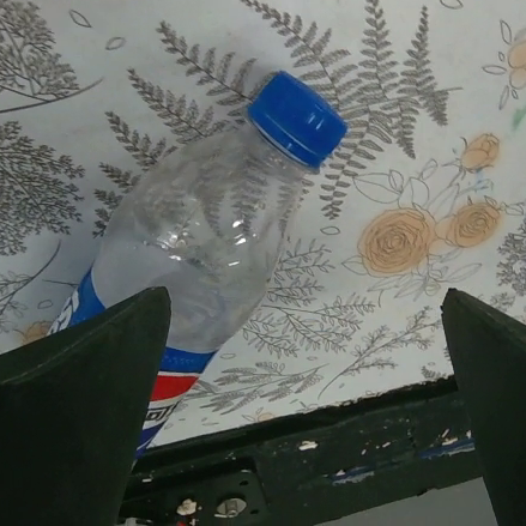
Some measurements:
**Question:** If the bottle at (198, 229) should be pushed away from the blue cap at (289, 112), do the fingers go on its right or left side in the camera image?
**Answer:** Right

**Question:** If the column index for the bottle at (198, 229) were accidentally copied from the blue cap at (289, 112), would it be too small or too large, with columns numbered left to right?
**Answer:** Too large

